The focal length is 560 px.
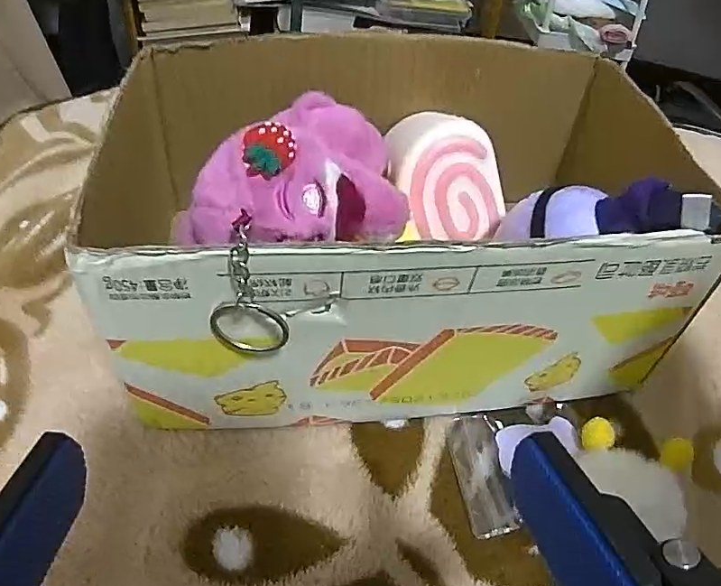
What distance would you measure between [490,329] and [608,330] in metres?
0.055

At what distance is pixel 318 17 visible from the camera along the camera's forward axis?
92.6 centimetres

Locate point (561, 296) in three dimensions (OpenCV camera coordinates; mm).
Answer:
(68, 1, 181)

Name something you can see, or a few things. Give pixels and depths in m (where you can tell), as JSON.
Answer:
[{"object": "chain", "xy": [249, 323]}, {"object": "cardboard box", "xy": [398, 337], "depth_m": 0.186}, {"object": "pink swirl roll cushion", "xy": [448, 188], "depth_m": 0.248}, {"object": "purple plush", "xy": [596, 215], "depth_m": 0.202}, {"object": "pink plush", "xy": [281, 183], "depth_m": 0.156}, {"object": "clear packet", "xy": [479, 490]}]

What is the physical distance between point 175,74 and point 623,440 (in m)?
0.279

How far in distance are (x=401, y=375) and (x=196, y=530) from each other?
0.339 ft

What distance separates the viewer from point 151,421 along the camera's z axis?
0.708ft

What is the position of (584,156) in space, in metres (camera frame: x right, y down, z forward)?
(0.129, -0.076, 0.294)

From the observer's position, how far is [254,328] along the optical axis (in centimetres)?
17.2

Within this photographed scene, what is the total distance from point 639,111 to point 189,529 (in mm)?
279

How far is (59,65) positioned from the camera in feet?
2.715

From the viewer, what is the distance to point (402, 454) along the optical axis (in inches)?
9.12

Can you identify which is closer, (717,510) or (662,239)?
(662,239)

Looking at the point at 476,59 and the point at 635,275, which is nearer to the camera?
the point at 635,275

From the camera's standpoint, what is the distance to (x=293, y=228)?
157 mm

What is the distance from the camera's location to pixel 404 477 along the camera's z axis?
0.225 m

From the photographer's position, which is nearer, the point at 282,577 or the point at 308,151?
the point at 308,151

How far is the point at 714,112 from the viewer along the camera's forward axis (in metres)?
1.101
